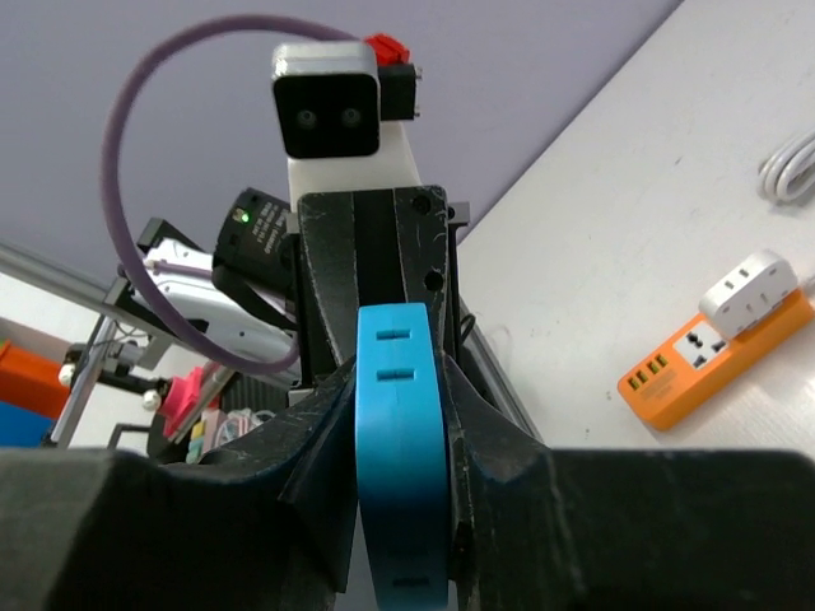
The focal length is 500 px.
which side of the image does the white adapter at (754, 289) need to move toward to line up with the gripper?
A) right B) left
B) left

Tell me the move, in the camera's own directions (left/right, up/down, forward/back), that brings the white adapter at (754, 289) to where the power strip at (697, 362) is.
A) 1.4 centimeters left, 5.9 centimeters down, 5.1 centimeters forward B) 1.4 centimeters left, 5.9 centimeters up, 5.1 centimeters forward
A) 1.4 centimeters left, 5.9 centimeters down, 5.1 centimeters forward

